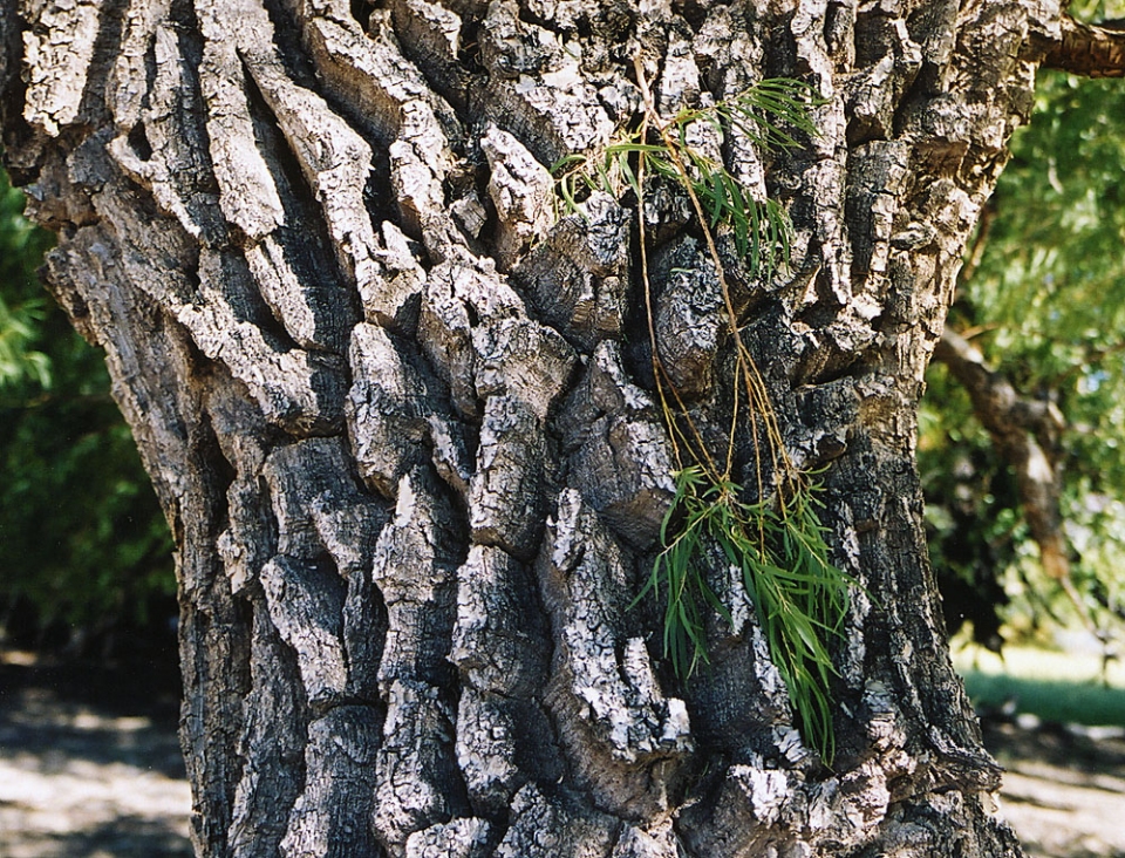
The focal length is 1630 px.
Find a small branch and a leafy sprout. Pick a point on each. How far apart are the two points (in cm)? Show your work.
Small branch: at (1016, 442), depth ≈ 295.5 cm
Leafy sprout: at (707, 479), depth ≈ 139.8 cm
Gap across the image ≈ 70.1 cm
Depth gap = 295.5 - 139.8 = 155.7 cm
Distance = √(gap across the image² + depth gap²) = √(70.1² + 155.7²) = 170.8 cm
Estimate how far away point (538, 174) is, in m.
1.450
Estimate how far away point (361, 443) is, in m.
1.427
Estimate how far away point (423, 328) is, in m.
1.444
